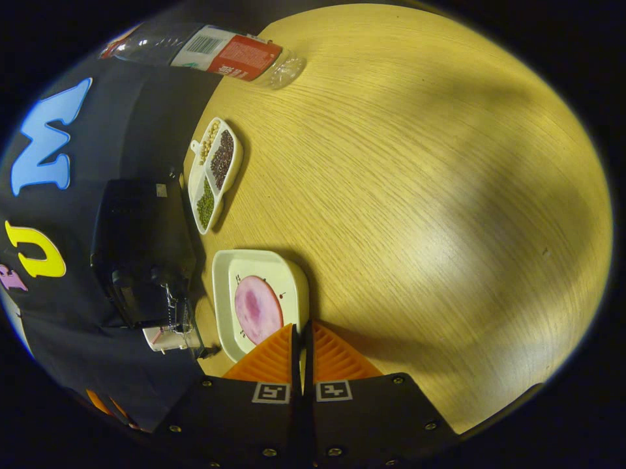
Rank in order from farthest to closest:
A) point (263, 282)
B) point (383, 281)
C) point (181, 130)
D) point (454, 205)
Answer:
point (181, 130), point (263, 282), point (383, 281), point (454, 205)

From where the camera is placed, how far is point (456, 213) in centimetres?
8.2

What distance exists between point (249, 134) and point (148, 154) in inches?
13.80

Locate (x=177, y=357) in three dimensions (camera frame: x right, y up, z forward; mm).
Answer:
(-703, -739, 732)

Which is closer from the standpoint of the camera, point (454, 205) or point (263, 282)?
point (454, 205)

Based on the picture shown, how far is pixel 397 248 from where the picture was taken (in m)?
0.105

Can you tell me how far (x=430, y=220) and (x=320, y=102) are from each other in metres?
0.126

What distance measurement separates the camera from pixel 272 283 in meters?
0.168

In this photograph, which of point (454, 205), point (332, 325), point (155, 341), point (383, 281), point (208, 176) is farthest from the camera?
point (155, 341)

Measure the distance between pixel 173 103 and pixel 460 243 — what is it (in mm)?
525

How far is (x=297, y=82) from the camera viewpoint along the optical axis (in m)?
0.145

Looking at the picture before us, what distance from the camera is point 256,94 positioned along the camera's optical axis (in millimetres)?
190

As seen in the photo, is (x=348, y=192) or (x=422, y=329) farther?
(x=348, y=192)

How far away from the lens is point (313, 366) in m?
0.084

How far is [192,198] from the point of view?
0.295 m

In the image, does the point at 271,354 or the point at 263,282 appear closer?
the point at 271,354

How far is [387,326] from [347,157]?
119 mm

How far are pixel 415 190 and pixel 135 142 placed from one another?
20.82 inches

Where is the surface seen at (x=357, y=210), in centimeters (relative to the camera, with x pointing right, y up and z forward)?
(2.6, 1.6, 12.1)

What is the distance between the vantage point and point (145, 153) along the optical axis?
0.327m

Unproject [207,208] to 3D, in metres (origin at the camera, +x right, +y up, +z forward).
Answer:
(-0.144, 0.041, 0.256)

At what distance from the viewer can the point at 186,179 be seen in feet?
1.262
